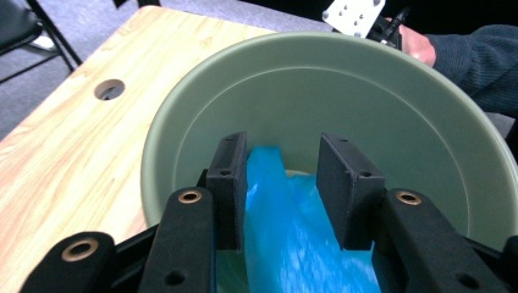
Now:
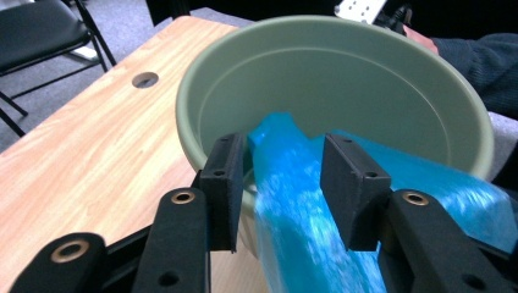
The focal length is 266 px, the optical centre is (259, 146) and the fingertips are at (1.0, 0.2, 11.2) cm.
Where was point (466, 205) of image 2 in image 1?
out of view
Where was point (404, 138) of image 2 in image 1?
[408, 166]
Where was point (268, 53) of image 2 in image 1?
[258, 73]
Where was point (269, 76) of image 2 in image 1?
[255, 99]
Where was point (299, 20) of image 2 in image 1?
[293, 37]
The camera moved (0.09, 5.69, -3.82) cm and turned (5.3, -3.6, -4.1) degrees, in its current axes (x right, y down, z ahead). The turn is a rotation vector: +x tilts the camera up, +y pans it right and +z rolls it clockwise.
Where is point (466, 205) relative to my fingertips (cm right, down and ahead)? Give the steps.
In image 1: out of view, so can't triangulate
Estimated depth ≈ 11.8 cm
Right of the camera = (x - centre x) · depth / focal length = (466 - 259) · 11.8 / 266 = 9.2 cm
Down from the camera = (y - centre y) · depth / focal length = (205 - 146) · 11.8 / 266 = 2.6 cm
Offset = (right, down, depth) - fingertips = (9.2, 2.6, 11.8) - (1.0, 0.2, 11.2) = (8.2, 2.4, 0.6) cm
Between the fingers? no
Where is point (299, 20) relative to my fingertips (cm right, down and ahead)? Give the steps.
In image 1: (293, 37)
Lens distortion: small
Corrected for the turn = (293, 37) rotated by (-5.3, 3.6, 4.1) degrees = (315, 67)
Shift in y = 67 - 20 = 47 px
Pixels from centre = 67 - 146 = -79 px
Depth = (focal length · move down - pixels from centre · move ahead) / shift = (266 · 5.69 - (-79) · (-3.82)) / 47 = (1513.54 - 301.78) / 47 = 1211.76 / 47 = 25.8 cm
Right of the camera ≈ 4.0 cm
Down from the camera ≈ -12.3 cm
Offset = (right, down, depth) - fingertips = (4.0, -12.3, 25.8) - (1.0, 0.2, 11.2) = (3.0, -12.5, 14.6) cm
Between the fingers? no
